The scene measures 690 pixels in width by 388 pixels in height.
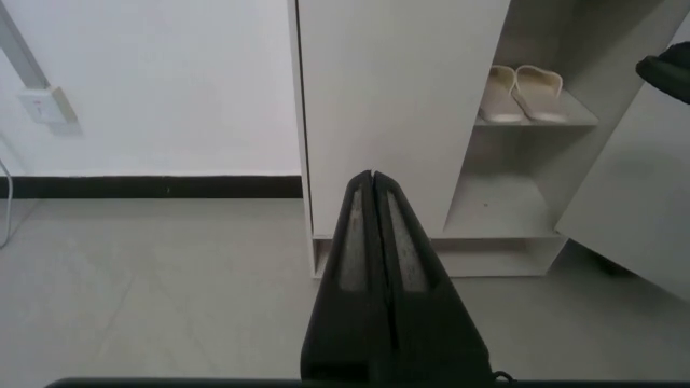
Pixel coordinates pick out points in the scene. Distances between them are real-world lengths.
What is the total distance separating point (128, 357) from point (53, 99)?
497 mm

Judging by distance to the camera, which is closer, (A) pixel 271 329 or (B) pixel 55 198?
(A) pixel 271 329

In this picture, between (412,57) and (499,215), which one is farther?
(499,215)

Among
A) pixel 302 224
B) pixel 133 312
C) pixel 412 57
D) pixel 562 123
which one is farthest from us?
pixel 302 224

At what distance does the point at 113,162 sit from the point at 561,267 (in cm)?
99.9

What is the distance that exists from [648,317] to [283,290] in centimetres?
69.6

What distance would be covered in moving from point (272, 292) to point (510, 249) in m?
0.497

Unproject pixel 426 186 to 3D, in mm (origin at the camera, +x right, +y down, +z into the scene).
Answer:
(128, -16, 540)

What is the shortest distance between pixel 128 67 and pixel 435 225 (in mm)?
625

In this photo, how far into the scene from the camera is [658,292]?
701mm

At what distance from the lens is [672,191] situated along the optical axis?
47.7cm

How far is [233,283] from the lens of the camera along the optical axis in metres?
0.695

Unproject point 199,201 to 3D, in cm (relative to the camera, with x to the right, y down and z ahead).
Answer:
(-34.2, 0.9, 85.2)

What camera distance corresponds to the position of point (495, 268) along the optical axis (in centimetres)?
71.8

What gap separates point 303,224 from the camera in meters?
0.806

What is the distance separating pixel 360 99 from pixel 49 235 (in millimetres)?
779

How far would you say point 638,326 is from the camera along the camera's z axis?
65.0cm

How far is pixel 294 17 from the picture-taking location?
36.5 cm

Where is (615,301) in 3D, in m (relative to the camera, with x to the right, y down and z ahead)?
(0.533, 0.204, 0.685)

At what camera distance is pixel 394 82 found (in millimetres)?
424

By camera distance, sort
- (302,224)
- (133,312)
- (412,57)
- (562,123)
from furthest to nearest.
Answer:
(302,224), (133,312), (562,123), (412,57)

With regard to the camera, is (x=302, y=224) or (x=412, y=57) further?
(x=302, y=224)

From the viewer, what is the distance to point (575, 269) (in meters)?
0.737
